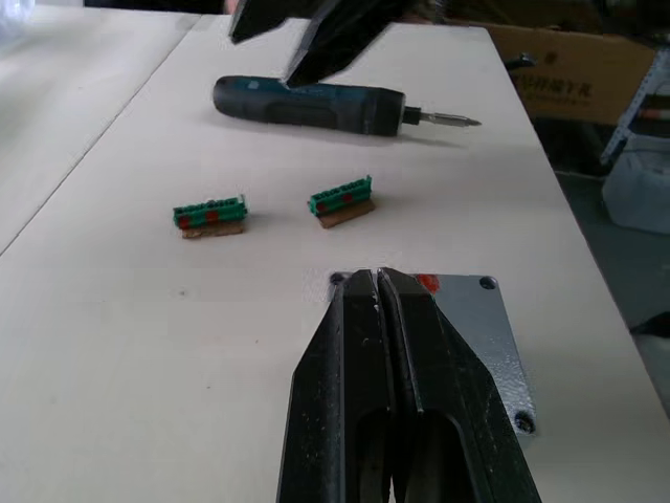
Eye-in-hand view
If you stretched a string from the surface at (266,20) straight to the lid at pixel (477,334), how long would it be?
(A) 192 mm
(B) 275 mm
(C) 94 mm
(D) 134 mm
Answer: A
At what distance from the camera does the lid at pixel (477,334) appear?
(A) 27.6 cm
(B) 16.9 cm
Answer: B
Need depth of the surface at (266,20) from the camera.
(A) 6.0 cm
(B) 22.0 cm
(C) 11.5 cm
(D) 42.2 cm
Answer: B
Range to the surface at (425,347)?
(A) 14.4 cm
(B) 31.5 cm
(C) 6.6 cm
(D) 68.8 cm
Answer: C
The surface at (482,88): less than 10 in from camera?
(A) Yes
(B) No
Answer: B
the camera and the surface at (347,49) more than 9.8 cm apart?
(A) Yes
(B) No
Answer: A
